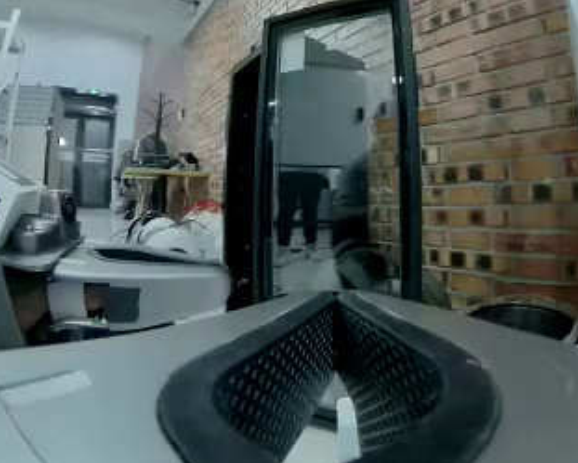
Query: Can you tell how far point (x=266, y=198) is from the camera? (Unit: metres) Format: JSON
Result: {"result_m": 0.656}
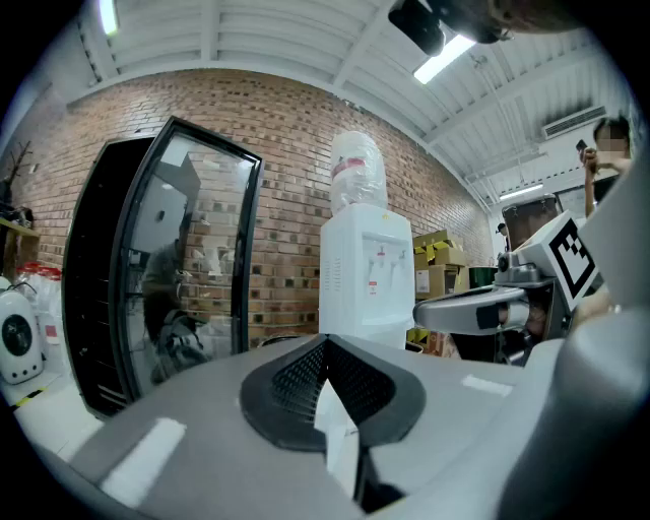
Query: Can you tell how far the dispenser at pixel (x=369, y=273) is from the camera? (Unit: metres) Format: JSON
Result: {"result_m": 0.499}
